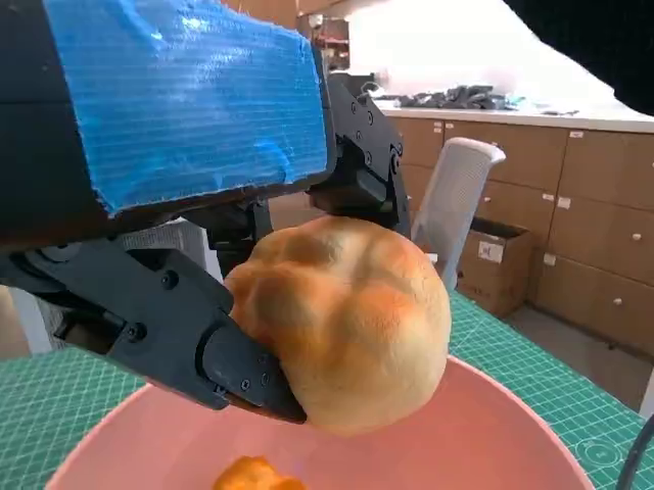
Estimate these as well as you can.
* **d_depth(pixel (525,153), the roll @ (348,322)):** 1.64 meters
* **camera range to pixel (460,272):** 1.89 meters
* **pixel (430,189) distance from viewpoint:** 1.32 meters
* **distance between the roll @ (348,322) and pixel (625,256):** 1.77 meters
